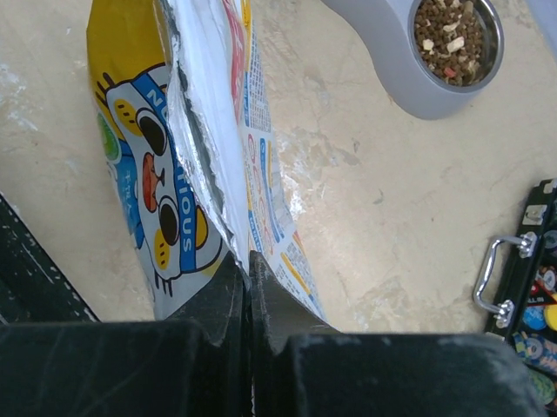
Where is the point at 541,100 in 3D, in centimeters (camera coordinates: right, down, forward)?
(37.9, -15.7, 57.4)

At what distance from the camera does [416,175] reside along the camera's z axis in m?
0.495

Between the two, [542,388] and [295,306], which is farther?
[542,388]

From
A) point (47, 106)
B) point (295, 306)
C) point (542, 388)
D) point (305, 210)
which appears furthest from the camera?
point (542, 388)

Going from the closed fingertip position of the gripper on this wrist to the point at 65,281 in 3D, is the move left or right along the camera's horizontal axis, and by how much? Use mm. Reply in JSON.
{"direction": "left", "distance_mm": 195}

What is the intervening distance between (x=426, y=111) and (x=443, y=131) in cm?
4.3

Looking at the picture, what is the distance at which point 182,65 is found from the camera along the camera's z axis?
10.2 cm

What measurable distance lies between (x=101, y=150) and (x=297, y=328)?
353 mm

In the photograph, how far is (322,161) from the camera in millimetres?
451

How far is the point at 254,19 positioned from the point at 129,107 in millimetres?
290

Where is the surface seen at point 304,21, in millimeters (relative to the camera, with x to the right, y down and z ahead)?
(29, -221, 451)

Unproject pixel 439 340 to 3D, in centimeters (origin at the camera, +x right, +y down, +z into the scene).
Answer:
(1.4, 1.2, 3.5)

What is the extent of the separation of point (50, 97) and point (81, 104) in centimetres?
2.9

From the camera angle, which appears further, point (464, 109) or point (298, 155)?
point (464, 109)

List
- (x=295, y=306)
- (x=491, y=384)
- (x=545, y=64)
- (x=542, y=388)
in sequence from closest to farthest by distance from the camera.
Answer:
1. (x=491, y=384)
2. (x=295, y=306)
3. (x=542, y=388)
4. (x=545, y=64)

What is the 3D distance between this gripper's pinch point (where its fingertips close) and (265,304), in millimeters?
55

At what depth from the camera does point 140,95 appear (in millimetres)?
183

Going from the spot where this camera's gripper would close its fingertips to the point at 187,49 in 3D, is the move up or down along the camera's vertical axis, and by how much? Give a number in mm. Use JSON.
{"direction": "up", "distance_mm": 72}

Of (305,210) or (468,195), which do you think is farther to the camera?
(468,195)

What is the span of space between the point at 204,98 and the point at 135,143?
114 millimetres

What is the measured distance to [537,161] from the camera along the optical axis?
0.566m

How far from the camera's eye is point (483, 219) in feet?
1.732

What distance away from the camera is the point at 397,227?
482 mm

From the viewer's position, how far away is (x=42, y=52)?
355 mm

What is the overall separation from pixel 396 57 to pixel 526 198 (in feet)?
0.937

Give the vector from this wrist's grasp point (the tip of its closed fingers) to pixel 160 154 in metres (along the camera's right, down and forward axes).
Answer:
(-0.046, -0.056, 0.039)

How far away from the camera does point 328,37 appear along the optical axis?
461 mm
